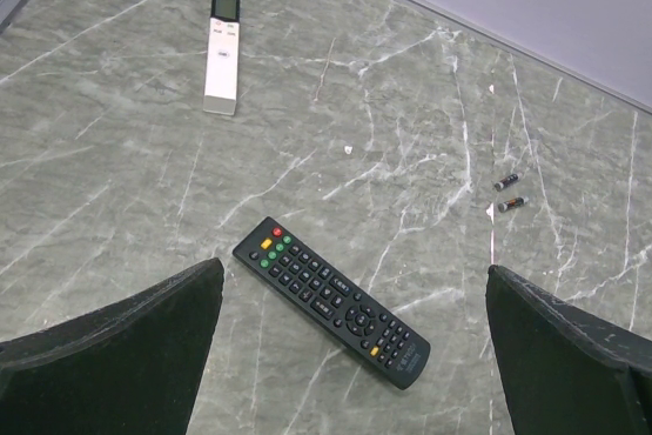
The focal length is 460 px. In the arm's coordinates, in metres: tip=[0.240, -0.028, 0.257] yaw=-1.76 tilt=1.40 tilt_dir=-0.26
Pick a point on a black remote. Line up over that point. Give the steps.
Black remote: pixel (345, 310)
Going straight down, the gripper lands at: (239, 386)
Offset right in the image ≈ 0.075 m
Offset up in the image ≈ 0.063 m
Image right, in the arm's axes = (cos(yaw), sin(yaw)) = (cos(-1.76), sin(-1.76)) = (-0.188, -0.982)
Image up, in the arm's axes = (-sin(yaw), cos(yaw)) = (0.982, -0.188)
Move = offset right * image right + offset up * image up = 0.075 * (-0.188, -0.982) + 0.063 * (0.982, -0.188) = (0.048, -0.085) m
Goal = tip + move = (0.240, -0.028) + (0.048, -0.085) = (0.288, -0.113) m
Distance to move = sqrt(0.048^2 + (-0.085)^2) = 0.098 m
Lined up to begin with (within 0.02 m)? 0.098 >= 0.02, so no
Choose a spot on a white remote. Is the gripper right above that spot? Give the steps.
White remote: pixel (221, 87)
Going straight down, the gripper lands at: (239, 386)
Offset right in the image ≈ -0.060 m
Offset up in the image ≈ 0.259 m
Image right, in the arm's axes = (cos(yaw), sin(yaw)) = (cos(-1.76), sin(-1.76)) = (-0.188, -0.982)
Image up, in the arm's axes = (-sin(yaw), cos(yaw)) = (0.982, -0.188)
Move = offset right * image right + offset up * image up = -0.060 * (-0.188, -0.982) + 0.259 * (0.982, -0.188) = (0.266, 0.010) m
Goal = tip + move = (0.240, -0.028) + (0.266, 0.010) = (0.506, -0.018) m
Distance to move = sqrt(0.266^2 + 0.010^2) = 0.266 m
Lined up (within 0.02 m)? 0.266 >= 0.02, so no
